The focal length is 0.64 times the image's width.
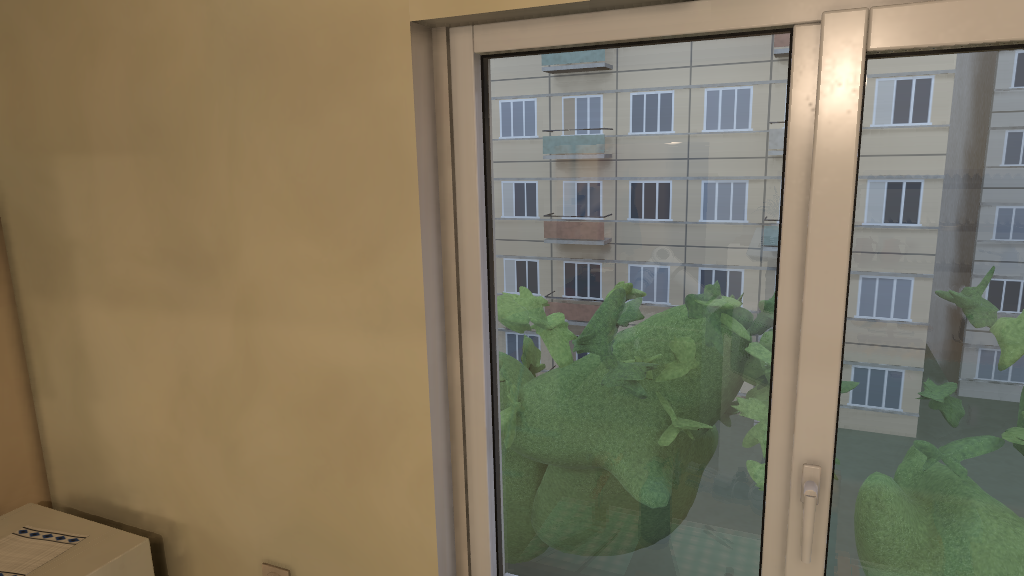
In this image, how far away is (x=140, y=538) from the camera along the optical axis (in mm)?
1599

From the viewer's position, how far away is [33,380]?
6.075 feet

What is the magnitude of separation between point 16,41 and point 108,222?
49.3 cm

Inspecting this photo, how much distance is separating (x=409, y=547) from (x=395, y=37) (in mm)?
1024

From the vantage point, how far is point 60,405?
1823 millimetres

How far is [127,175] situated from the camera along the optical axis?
1538 millimetres

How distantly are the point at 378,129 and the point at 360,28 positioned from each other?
0.182 m

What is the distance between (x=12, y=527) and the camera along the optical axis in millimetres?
1660

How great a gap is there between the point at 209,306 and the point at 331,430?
407 mm

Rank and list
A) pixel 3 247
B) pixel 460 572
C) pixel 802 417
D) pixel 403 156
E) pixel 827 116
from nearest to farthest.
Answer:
1. pixel 827 116
2. pixel 802 417
3. pixel 403 156
4. pixel 460 572
5. pixel 3 247

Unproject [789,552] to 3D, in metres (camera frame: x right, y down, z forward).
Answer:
(0.479, 0.456, 1.146)

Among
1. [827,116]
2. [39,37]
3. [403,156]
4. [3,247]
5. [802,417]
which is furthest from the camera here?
[3,247]

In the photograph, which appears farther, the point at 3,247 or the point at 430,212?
the point at 3,247

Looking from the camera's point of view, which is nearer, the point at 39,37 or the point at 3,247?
the point at 39,37

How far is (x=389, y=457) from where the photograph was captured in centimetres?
138.5

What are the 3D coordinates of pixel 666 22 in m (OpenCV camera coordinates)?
(0.251, -0.432, 1.080)

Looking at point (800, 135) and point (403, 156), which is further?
point (403, 156)

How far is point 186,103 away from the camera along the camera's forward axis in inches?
55.96

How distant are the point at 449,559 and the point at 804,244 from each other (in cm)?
96.6

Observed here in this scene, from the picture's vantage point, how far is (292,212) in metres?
1.362

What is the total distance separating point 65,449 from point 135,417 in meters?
0.343

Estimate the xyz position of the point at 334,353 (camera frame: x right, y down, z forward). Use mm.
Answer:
(-372, 137, 1390)

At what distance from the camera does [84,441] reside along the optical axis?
5.940 ft
